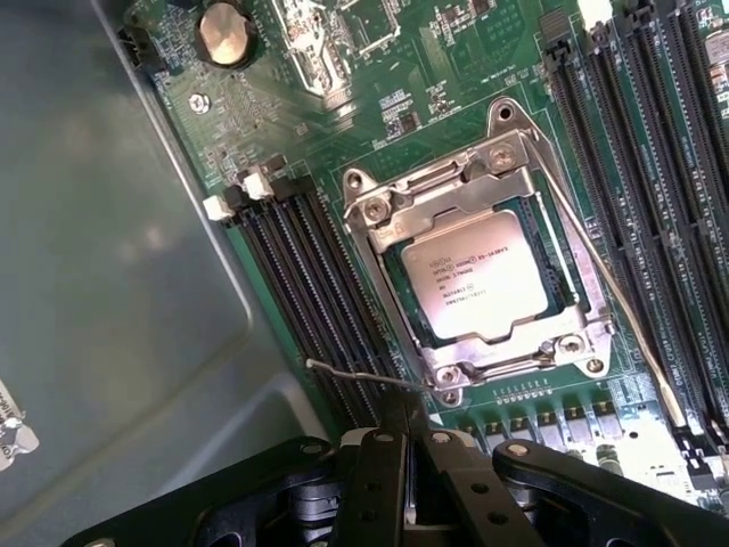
How far away does the cpu cover at pixel (x=393, y=215) sit from the point where this was shot in mm? Just the number.

158

How far away does point (x=337, y=370) sit from the point where this was shot in mm? Just the number.

192

How far away does point (x=275, y=482) sit from the point where this was shot in mm? Just the number.

91

How far away does point (x=310, y=480) sit from the point where this was shot in mm? Just the number.

97

